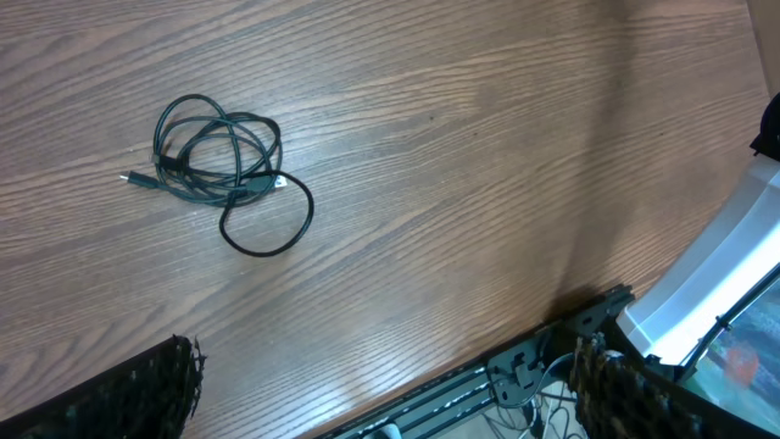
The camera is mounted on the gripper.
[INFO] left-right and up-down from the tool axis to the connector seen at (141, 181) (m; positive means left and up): [0.25, -0.07]
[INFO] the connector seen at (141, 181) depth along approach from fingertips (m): 0.30
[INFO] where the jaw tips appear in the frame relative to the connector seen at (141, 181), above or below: below
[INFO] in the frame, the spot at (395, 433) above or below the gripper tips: below
